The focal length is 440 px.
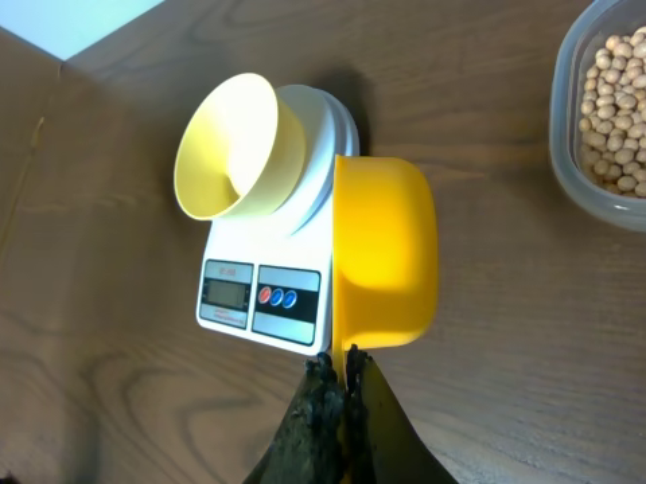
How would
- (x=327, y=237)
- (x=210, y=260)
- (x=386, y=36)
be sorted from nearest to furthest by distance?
(x=327, y=237), (x=386, y=36), (x=210, y=260)

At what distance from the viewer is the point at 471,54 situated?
317mm

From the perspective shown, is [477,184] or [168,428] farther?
[168,428]

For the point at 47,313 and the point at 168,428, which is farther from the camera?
the point at 47,313

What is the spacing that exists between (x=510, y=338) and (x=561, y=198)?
3.44 inches

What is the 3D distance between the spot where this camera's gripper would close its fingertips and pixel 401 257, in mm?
36

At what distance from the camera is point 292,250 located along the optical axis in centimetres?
34.4

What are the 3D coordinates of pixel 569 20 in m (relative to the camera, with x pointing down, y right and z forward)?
(-0.144, 0.160, 0.278)

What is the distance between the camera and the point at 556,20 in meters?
0.28

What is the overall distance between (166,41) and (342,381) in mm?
705

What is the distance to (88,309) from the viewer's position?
1.903ft

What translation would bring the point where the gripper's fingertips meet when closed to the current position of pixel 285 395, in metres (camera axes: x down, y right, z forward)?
(0.085, -0.030, 0.244)

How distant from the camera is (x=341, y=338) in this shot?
0.10 meters

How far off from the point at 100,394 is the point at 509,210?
484 millimetres

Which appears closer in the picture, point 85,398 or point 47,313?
point 85,398

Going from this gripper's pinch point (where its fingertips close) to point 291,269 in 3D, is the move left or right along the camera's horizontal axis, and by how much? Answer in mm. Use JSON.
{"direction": "left", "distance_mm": 26}

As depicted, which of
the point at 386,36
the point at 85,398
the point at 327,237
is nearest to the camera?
the point at 327,237

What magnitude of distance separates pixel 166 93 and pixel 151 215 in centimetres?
18.5

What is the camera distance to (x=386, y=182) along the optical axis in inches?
4.20

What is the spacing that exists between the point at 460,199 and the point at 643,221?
132 mm

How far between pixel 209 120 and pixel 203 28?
0.963ft

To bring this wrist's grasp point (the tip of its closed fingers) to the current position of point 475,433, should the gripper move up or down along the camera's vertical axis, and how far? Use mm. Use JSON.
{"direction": "down", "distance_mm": 76}

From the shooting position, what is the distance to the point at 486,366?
25.5 centimetres

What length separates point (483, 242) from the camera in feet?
0.90

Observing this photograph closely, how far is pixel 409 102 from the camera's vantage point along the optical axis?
0.34 m

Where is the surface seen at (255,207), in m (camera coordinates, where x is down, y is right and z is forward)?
(-0.025, -0.049, 0.320)

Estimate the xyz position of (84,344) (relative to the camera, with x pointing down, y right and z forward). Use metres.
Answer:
(0.132, -0.307, 0.563)
